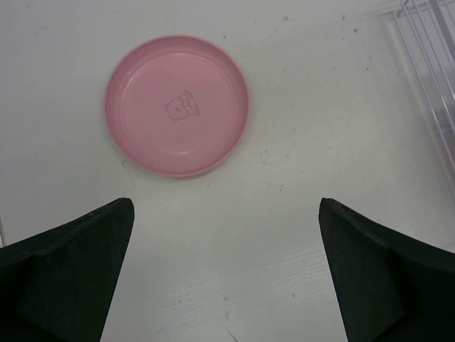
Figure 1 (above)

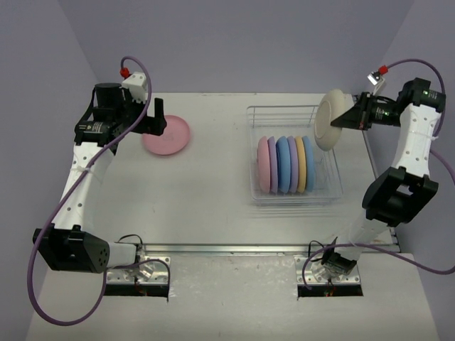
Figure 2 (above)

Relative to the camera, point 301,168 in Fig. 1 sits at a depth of 17.0 inches.
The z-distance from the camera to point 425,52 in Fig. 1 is 17.8 inches.
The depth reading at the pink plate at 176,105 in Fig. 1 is 17.2 inches.
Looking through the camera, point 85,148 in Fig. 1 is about 17.0 inches away.
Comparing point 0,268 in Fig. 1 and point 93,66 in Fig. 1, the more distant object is point 93,66 in Fig. 1.
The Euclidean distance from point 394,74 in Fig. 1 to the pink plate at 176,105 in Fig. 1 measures 12.8 inches.
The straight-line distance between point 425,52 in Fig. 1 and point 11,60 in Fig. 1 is 23.8 inches.
